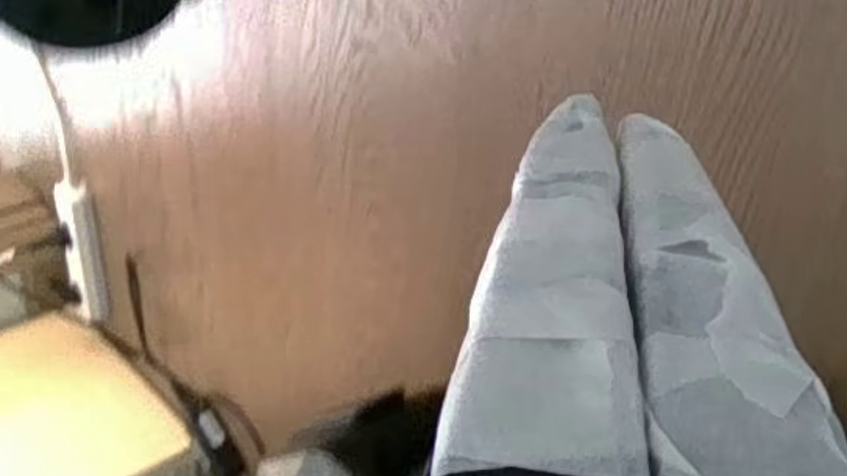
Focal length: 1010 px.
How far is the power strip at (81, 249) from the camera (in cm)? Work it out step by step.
Physical span ~ 20.3 cm
Opposite edges: (69, 182), (96, 323)
Span in pixels = sqrt((96 - 69)**2 + (323 - 182)**2) = 144 px
Distance from the camera = focal length * physical span / span in pixels = 1010 * 20.3 / 144 = 142.4 cm
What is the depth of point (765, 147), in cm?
56.3
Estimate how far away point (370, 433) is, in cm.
50.3
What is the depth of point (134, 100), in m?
1.170
